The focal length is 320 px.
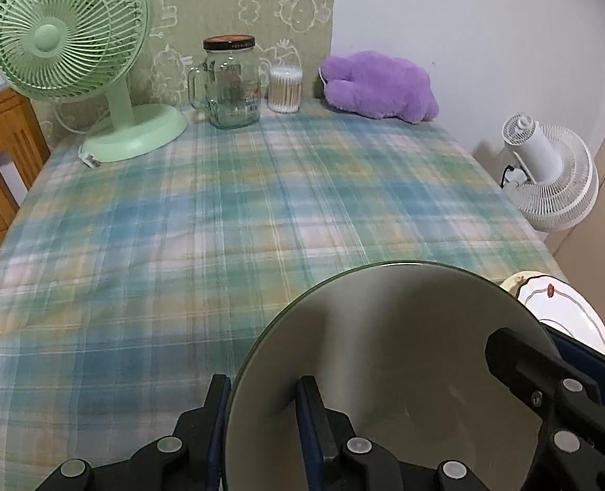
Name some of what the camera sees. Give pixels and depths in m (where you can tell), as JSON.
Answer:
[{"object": "table", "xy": [205, 228], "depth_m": 0.297}, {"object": "glass jar", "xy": [232, 82]}, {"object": "purple plush toy", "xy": [378, 85], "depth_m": 0.493}, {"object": "green fan", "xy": [69, 41]}, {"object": "grey bowl", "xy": [393, 406], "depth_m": 0.140}]

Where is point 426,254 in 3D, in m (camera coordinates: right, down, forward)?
(0.125, 0.005, 0.306)

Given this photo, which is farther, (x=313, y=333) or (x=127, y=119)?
(x=127, y=119)

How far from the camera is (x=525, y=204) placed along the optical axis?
2.034ft

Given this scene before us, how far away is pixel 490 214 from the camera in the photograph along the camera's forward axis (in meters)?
0.38

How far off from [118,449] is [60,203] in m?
0.31

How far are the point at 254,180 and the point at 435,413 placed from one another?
0.979ft

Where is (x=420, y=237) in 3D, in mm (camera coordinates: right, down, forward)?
(124, -11, 323)

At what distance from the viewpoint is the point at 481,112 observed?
26.09 inches

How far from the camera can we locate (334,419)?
86 mm

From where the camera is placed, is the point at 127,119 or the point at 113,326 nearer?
the point at 113,326

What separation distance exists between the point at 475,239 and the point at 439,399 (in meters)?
0.26

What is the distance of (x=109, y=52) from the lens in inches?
10.13

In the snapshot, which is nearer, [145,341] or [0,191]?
[145,341]

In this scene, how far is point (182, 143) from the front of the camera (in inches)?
16.25

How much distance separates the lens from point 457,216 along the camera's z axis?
36.1 centimetres

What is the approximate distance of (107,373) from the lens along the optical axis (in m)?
0.19

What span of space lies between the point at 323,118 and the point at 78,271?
42.3cm
